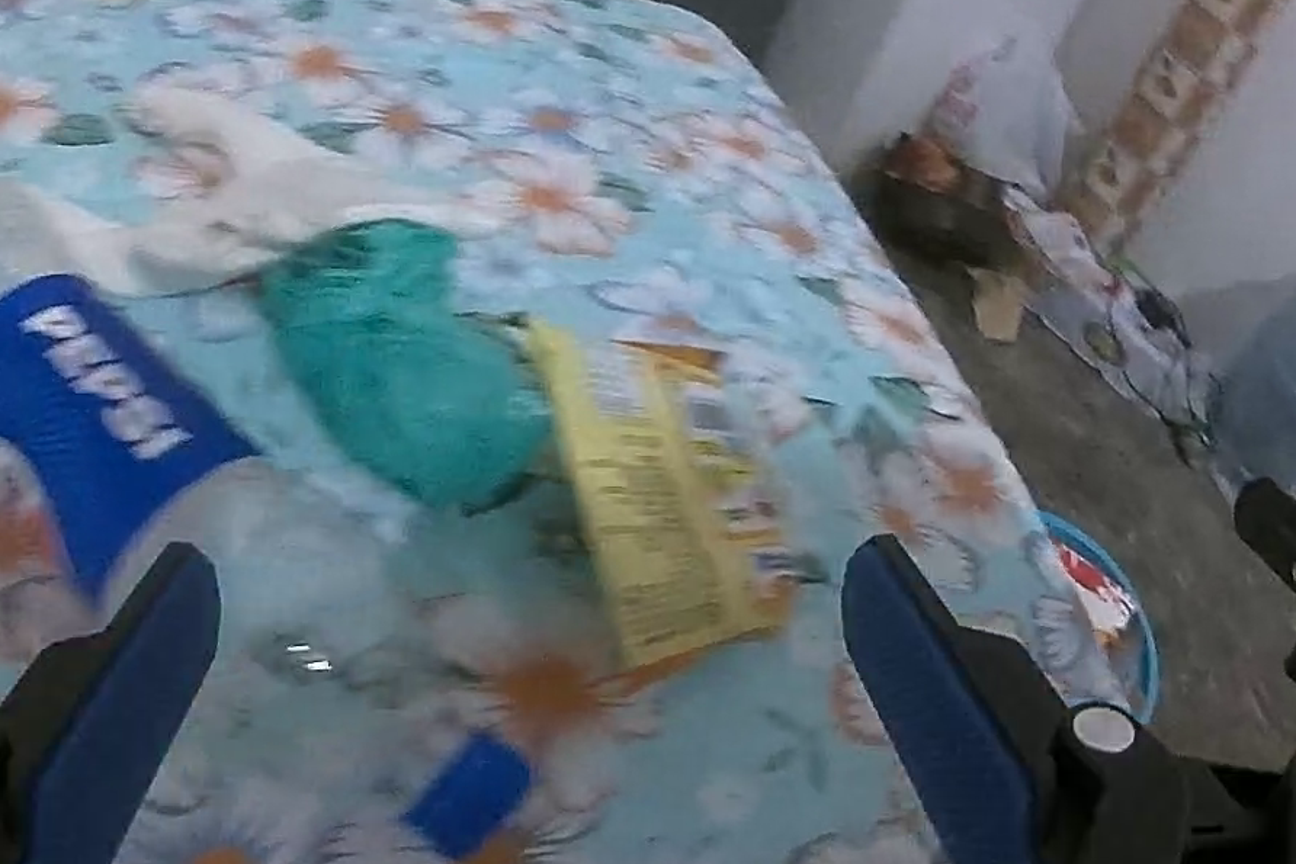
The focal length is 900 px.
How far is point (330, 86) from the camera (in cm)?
40.4
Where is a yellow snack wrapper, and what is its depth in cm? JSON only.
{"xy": [677, 511], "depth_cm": 23.8}
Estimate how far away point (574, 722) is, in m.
0.224
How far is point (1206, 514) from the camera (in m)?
1.097
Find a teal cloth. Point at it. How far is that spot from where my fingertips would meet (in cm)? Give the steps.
Where the fingertips would meet: pixel (531, 553), depth ~ 13.1 cm
Teal cloth: pixel (420, 394), depth ~ 24.1 cm
Forward = object depth - fingertip depth = 24.1 - 13.1 = 11.0 cm
Right of the fingertips ~ -3.0 cm
Down from the fingertips ~ -1.5 cm
Distance = sqrt(forward**2 + right**2 + down**2) = sqrt(11.0**2 + (-3.0)**2 + (-1.5)**2) = 11.5 cm
